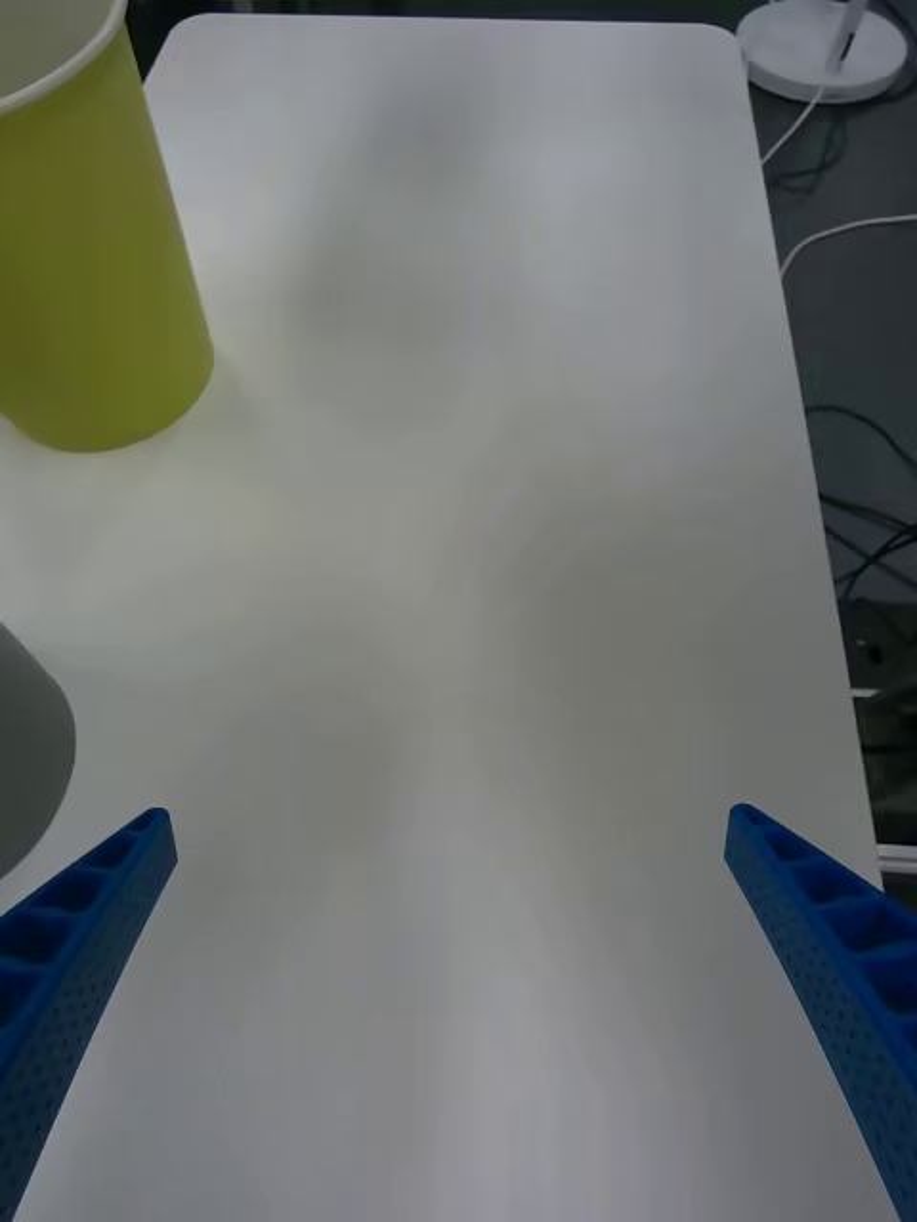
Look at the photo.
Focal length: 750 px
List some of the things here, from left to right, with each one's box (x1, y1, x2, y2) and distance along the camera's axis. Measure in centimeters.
- yellow-green cup: [0, 0, 214, 451], 45.7 cm
- white lamp base: [737, 0, 907, 103], 209.8 cm
- black cable: [766, 107, 848, 197], 190.2 cm
- black cable: [806, 405, 917, 477], 150.0 cm
- black cable: [820, 493, 909, 531], 140.4 cm

